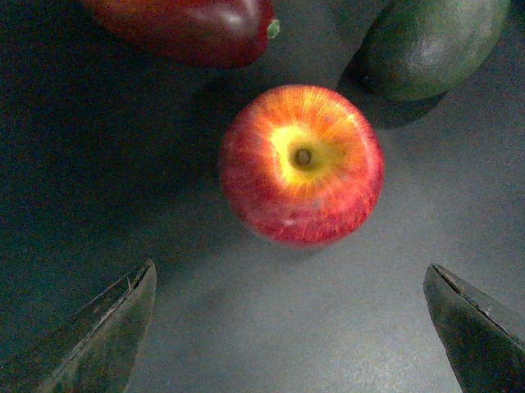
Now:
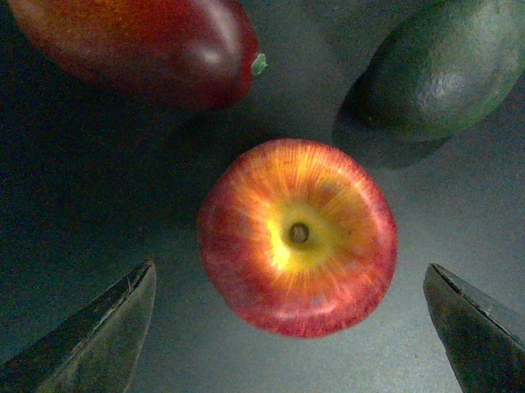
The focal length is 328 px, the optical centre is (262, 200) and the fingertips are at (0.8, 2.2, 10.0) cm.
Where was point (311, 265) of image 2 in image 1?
[312, 179]
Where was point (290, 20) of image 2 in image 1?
out of view
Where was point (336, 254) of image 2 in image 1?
[333, 170]
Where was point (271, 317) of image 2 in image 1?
[277, 221]
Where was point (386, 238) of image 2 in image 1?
[374, 161]
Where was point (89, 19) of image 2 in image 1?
out of view
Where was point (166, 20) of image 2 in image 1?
out of view
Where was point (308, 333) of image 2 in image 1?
[307, 235]
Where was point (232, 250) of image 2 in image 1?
[248, 165]
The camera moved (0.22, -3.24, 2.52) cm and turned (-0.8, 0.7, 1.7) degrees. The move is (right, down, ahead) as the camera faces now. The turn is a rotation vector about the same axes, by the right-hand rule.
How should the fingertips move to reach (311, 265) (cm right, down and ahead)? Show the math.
In image 1: (312, 179)
Lens distortion: small
Without the rotation = (312, 179) rotated by (0.8, -0.7, -1.7) degrees = (307, 173)
Shift in y = 173 - 265 = -92 px
Pixels from centre = 173 - 200 = -27 px
Depth = (focal length * move down - pixels from centre * move ahead) / shift = (328 * (-3.24) - (-27) * 2.52) / (-92) = (-1062.72 - (-68.04)) / (-92) = -994.68 / (-92) = 10.8 cm
Right of the camera = (x - centre x) * depth / focal length = (311 - 262) * 10.8 / 328 = 1.6 cm
Down from the camera = (y - centre y) * depth / focal length = (265 - 200) * 10.8 / 328 = 2.1 cm
From the fingertips = (right, down, depth) - fingertips = (1.6, 2.1, 10.8) - (0.8, 2.2, 10.0) = (0.8, -0.1, 0.8) cm
Between the fingers? maybe
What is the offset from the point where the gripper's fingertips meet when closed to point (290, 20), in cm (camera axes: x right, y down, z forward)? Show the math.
In image 1: out of view, so can't triangulate
Estimated depth ≈ 17.7 cm
Right of the camera = (x - centre x) * depth / focal length = (290 - 262) * 17.7 / 328 = 1.5 cm
Down from the camera = (y - centre y) * depth / focal length = (20 - 200) * 17.7 / 328 = -9.7 cm
From the fingertips = (right, down, depth) - fingertips = (1.5, -9.7, 17.7) - (0.8, 2.2, 10.0) = (0.7, -11.9, 7.7) cm
Between the fingers? no
